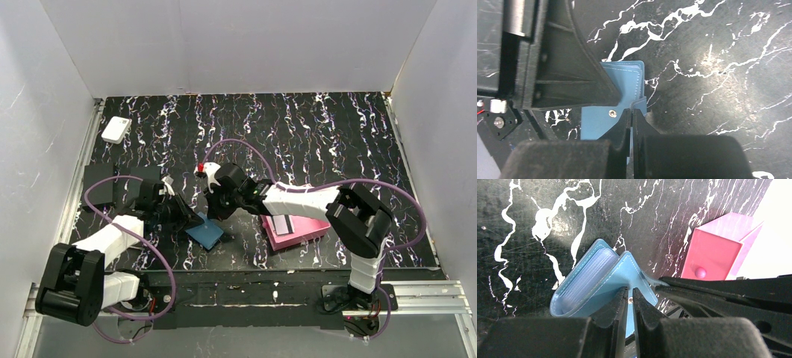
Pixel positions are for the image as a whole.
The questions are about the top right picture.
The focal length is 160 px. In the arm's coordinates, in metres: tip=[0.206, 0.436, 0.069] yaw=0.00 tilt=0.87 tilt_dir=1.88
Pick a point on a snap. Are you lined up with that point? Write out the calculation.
Snap: pixel (613, 113)
Where the gripper would land if it went straight down: (641, 103)
Offset right in the picture ≈ -0.019 m
Offset up in the picture ≈ -0.006 m
Picture right, in the arm's axes = (cos(yaw), sin(yaw)) = (cos(0.00), sin(0.00)) = (1.000, 0.000)
Picture up, in the arm's axes = (-sin(yaw), cos(yaw)) = (0.000, 1.000)
Move = offset right × picture right + offset up × picture up = -0.019 × (1.000, 0.000) + (-0.006) × (0.000, 1.000) = (-0.019, -0.006) m
New position = tip + move = (0.206, 0.436) + (-0.019, -0.006) = (0.187, 0.430) m
Length of the move = √((-0.019)² + (-0.006)²) = 0.01992 m
Lined up (within 0.02 m)? 0.01992 < 0.02, so yes
